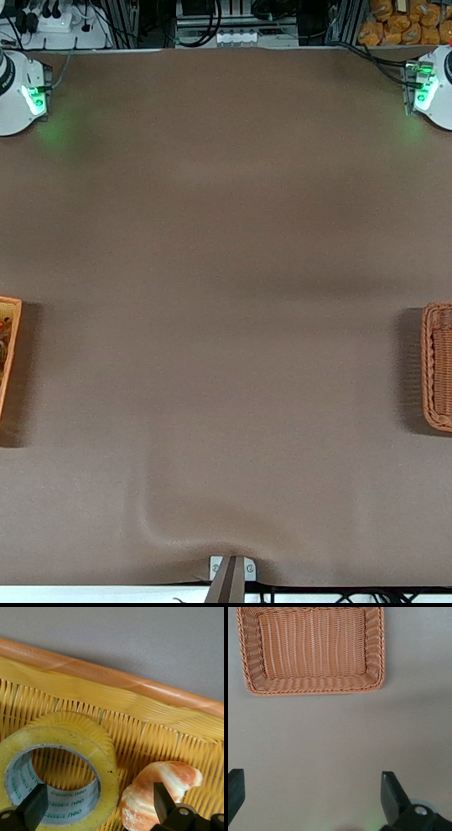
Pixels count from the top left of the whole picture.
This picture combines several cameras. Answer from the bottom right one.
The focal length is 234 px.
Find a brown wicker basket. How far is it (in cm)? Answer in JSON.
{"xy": [311, 641], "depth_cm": 61.0}
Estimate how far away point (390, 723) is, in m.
0.647
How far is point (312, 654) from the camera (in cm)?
61.6
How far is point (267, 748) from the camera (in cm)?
67.0
